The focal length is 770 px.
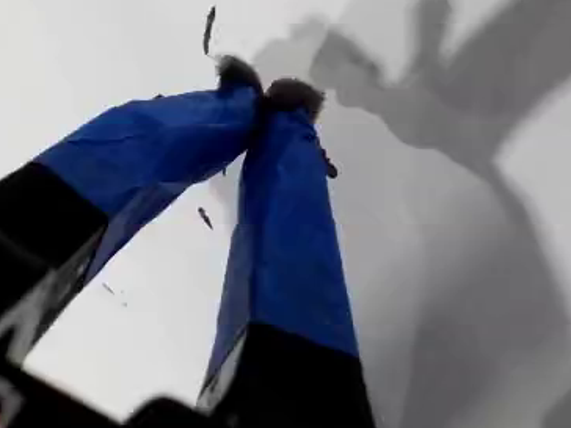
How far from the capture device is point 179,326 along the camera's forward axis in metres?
0.231

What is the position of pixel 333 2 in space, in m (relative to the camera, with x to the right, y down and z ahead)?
(0.012, -0.051, 0.183)

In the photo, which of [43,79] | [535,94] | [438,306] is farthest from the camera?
[43,79]

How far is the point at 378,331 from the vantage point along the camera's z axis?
19.7cm

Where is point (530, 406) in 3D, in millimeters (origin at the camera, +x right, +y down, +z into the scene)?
(55, 44, 181)

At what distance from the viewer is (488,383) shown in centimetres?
18.4

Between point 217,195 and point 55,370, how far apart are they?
0.325 feet

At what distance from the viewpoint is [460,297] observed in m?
0.183

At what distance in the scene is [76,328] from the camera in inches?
10.05

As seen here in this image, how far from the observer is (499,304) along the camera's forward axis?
179mm

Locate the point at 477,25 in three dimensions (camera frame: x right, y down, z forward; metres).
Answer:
(0.042, -0.041, 0.168)

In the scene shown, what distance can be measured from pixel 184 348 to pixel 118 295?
28 millimetres

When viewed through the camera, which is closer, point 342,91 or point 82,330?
point 342,91

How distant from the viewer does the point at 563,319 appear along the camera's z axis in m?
0.172

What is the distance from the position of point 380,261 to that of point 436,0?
0.209ft

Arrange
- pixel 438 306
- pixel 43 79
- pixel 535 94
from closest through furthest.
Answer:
pixel 535 94 → pixel 438 306 → pixel 43 79

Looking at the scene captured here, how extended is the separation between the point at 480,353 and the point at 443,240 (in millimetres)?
28

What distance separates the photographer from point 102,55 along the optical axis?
224 millimetres

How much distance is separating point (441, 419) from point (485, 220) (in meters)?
0.052

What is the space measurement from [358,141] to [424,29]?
31mm

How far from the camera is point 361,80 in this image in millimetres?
184

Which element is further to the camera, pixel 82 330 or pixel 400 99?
pixel 82 330

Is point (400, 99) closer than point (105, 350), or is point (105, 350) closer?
point (400, 99)
